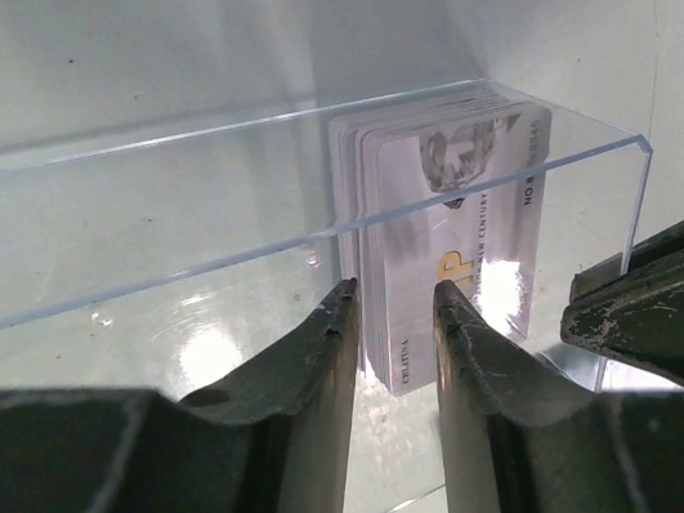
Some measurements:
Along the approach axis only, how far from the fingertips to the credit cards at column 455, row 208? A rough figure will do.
The credit cards at column 455, row 208: 0.02 meters.

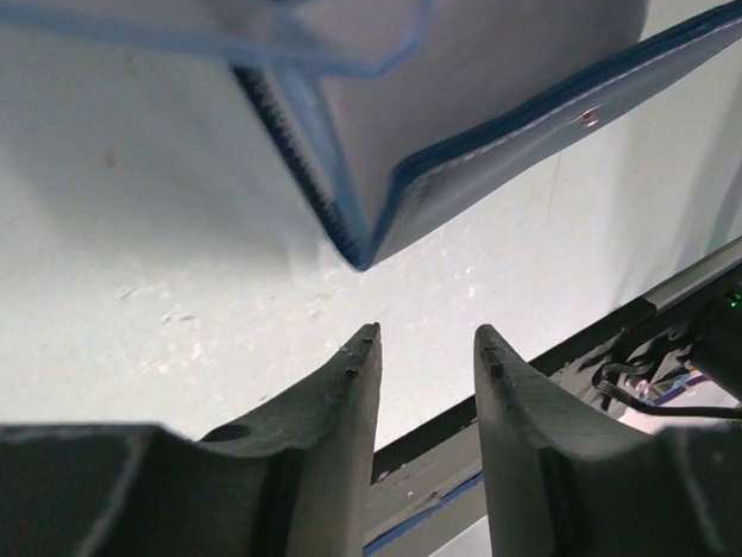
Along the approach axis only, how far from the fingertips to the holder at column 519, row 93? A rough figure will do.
The holder at column 519, row 93: 0.06 meters.

